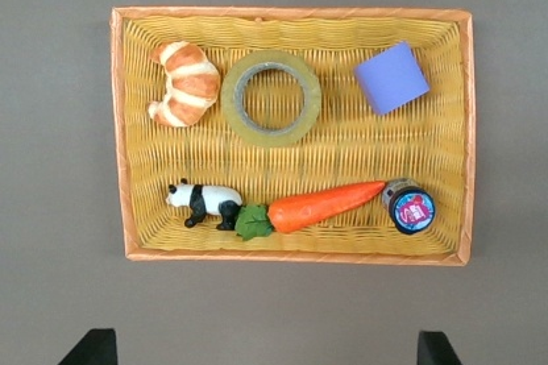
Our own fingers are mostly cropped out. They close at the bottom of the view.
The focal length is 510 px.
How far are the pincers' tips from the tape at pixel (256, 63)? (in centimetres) ~44.8 centimetres
